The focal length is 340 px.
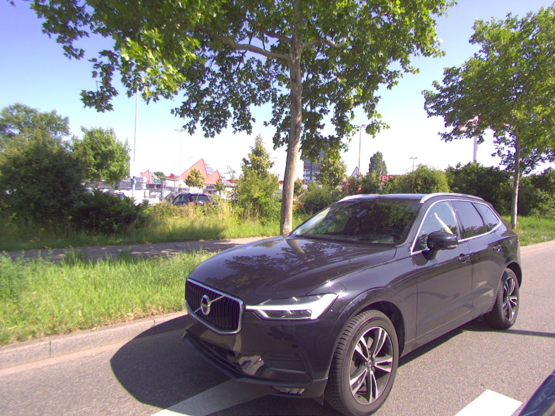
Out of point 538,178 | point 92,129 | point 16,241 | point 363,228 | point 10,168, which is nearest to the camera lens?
point 363,228

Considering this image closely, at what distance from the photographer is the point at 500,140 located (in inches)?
707

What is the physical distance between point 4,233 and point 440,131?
1884 centimetres

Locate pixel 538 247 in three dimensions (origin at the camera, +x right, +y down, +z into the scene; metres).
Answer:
(9.62, 1.40, 12.48)

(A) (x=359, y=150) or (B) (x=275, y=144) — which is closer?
(B) (x=275, y=144)

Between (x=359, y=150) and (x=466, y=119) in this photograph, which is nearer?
(x=466, y=119)

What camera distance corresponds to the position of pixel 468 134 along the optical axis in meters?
18.4

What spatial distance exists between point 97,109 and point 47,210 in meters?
7.34

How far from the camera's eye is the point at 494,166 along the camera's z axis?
30054 mm

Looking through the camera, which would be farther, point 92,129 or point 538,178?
point 538,178

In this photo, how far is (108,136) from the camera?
1193 inches

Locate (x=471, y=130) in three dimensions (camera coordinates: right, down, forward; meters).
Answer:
(10.55, -4.06, 18.42)

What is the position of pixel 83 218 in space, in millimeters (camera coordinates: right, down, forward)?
(-6667, 341, 12015)

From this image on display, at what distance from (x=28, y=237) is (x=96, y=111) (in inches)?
276

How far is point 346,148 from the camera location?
373 inches

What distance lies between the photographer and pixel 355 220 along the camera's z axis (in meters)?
4.80

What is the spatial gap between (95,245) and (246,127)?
592 cm

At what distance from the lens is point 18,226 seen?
35.8ft

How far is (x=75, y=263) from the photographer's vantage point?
19.2 feet

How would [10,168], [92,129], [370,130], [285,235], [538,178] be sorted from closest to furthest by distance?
[285,235] < [370,130] < [10,168] < [92,129] < [538,178]

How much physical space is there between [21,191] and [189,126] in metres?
6.46

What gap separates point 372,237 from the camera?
4527 mm

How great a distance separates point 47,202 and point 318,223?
10.6 m
